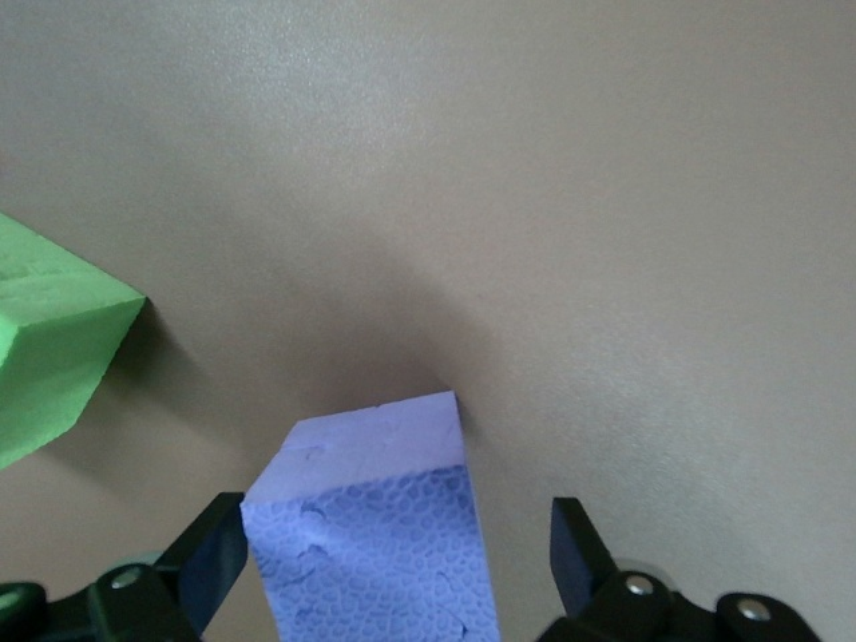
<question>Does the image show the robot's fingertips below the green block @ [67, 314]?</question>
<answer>yes</answer>
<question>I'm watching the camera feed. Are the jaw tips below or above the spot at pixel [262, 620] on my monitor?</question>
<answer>above</answer>
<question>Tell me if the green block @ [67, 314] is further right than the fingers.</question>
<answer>no</answer>
